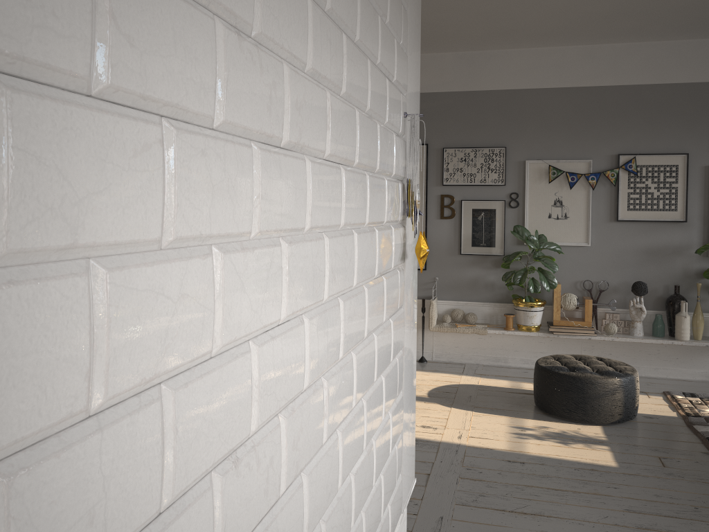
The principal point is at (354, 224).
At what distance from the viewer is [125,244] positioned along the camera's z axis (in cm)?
49

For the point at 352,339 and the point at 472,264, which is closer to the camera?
the point at 352,339

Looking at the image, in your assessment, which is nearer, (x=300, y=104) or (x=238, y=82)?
(x=238, y=82)

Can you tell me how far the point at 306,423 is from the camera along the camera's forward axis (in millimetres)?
922

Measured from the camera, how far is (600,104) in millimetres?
5586

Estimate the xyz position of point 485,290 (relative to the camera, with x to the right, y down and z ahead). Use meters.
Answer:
(1.25, 0.64, 5.89)

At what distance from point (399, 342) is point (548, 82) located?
15.3 feet

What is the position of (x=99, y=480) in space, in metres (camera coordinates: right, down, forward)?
(-0.19, 0.19, 0.46)

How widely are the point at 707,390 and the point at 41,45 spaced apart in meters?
5.85

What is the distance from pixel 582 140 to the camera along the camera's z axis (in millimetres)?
5632

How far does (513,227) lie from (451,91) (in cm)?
148

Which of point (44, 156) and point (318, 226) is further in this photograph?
point (318, 226)

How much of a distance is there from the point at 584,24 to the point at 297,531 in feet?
16.4

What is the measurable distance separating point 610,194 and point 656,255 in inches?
26.4

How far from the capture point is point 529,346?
5789 mm

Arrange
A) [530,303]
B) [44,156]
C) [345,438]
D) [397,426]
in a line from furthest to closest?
[530,303] > [397,426] > [345,438] > [44,156]

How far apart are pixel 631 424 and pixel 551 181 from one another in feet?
7.45

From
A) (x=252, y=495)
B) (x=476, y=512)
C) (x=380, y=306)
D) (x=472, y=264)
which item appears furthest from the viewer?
(x=472, y=264)

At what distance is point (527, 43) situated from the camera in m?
5.59

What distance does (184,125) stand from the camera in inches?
22.9

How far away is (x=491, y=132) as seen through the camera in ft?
19.1

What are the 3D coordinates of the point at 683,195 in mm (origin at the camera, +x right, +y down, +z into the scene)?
(2907, -251, 5408)

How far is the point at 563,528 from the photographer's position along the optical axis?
2.85 meters
